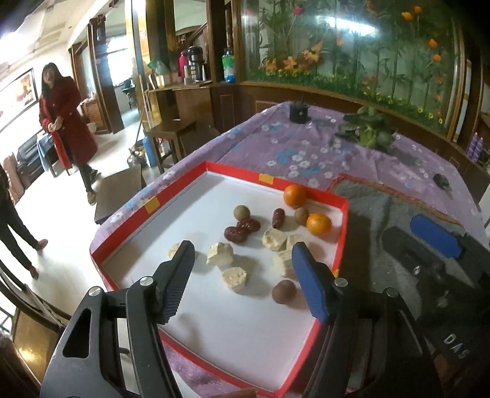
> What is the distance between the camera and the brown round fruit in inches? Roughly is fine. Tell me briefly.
Roughly 6 inches.
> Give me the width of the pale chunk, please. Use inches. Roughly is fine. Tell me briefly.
It's about 1 inch across.
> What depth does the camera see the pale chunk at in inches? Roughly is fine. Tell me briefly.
I'd estimate 7 inches.
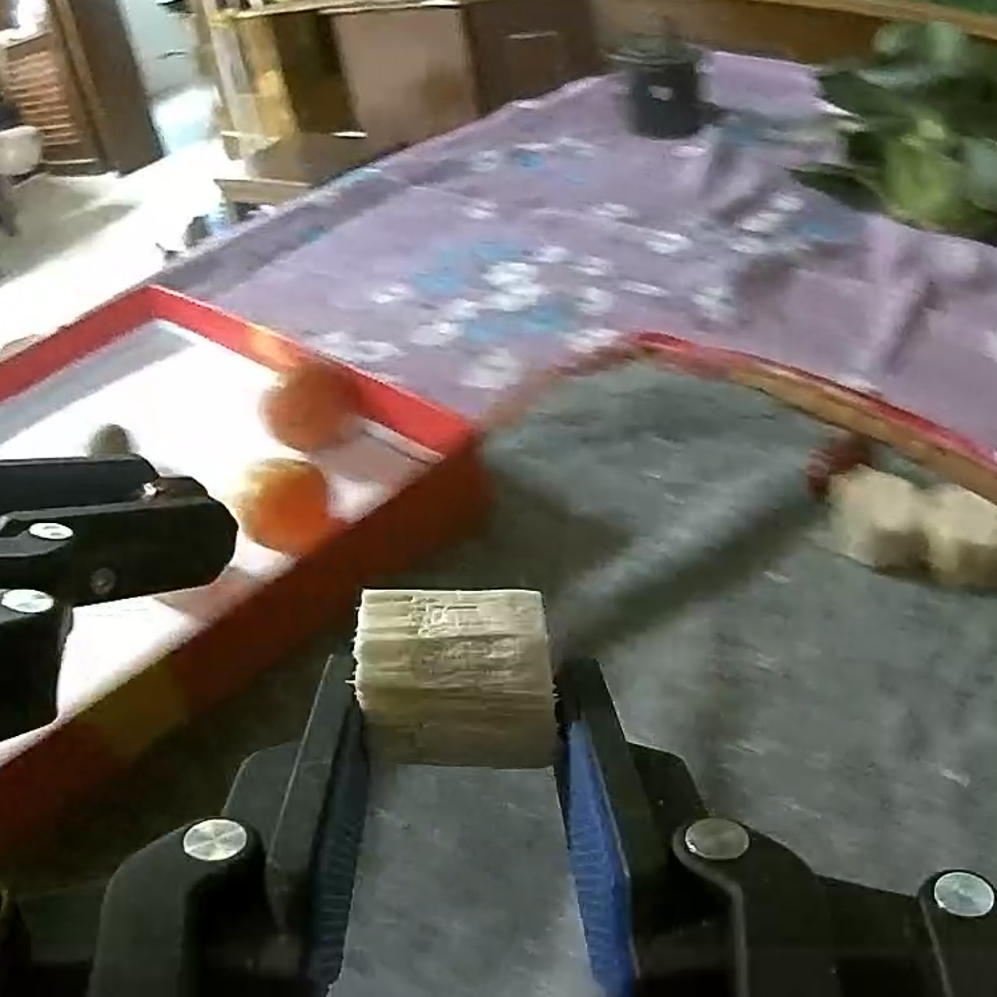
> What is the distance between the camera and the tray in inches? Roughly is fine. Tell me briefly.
Roughly 9 inches.
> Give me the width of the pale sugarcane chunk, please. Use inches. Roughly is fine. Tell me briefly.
It's about 1 inch across.
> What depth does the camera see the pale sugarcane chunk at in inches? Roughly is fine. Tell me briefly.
I'd estimate 4 inches.
